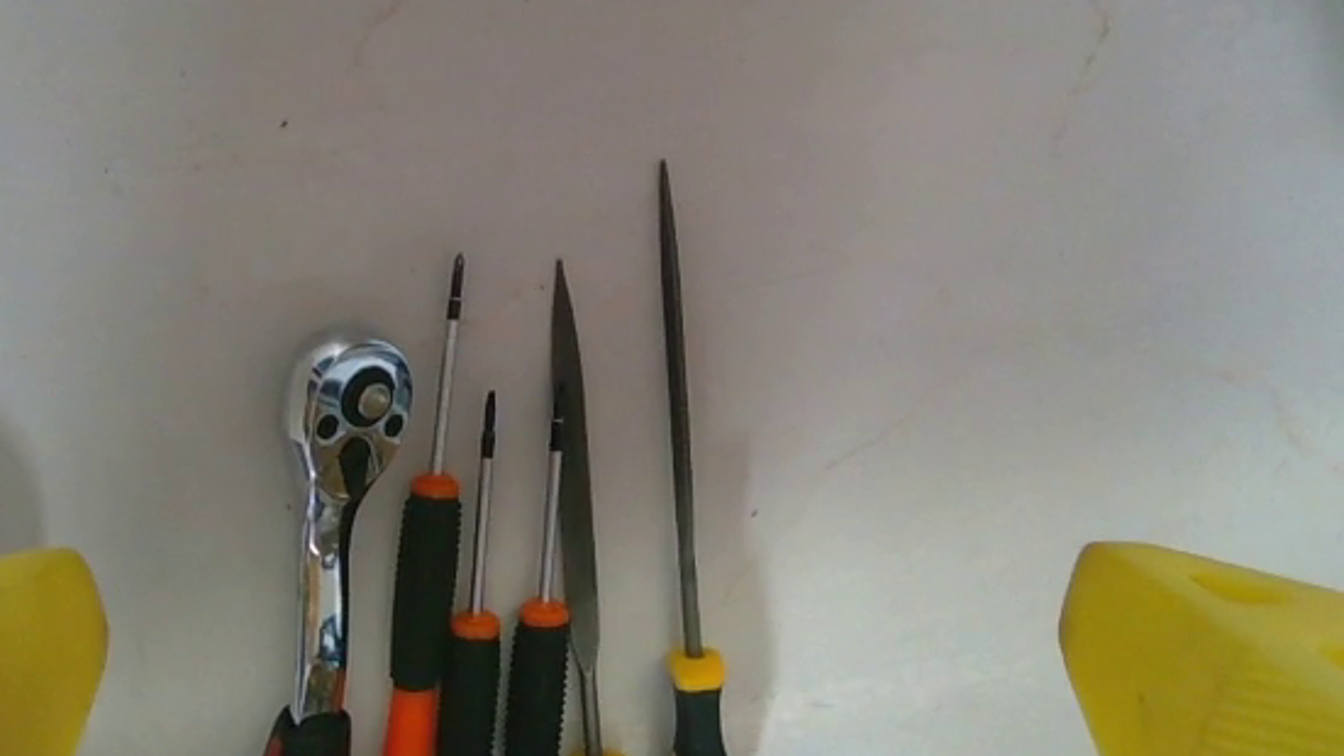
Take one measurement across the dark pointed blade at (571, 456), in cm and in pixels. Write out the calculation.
Actual span ~ 9.4 cm
Edges: (558, 264), (586, 670)
Span in the image = sqrt((586 - 558)**2 + (670 - 264)**2) = 407 px
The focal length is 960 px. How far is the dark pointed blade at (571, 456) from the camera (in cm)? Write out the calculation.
Depth = focal length * actual span / span in the image = 960 * 9.4 / 407 = 22.2 cm
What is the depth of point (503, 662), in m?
0.220
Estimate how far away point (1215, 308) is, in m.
0.249
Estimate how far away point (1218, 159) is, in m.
0.251
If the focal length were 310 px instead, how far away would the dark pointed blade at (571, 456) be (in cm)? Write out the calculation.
Depth = focal length * actual span / span in the image = 310 * 9.4 / 407 = 7.2 cm
